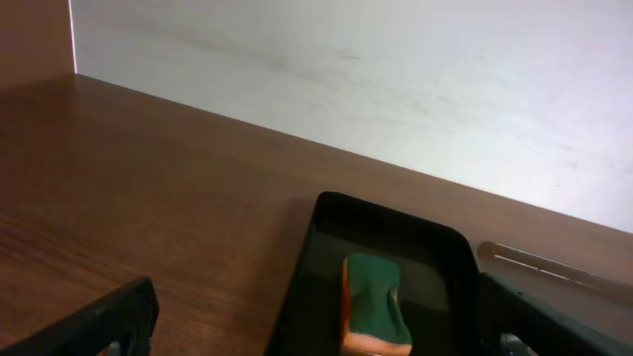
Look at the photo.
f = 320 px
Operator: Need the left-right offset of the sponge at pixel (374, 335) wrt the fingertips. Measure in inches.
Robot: right by 1.8
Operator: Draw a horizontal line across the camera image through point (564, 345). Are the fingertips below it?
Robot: no
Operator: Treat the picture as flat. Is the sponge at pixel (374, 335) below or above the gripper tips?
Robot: below
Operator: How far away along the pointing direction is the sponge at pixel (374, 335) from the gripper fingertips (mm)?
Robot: 104
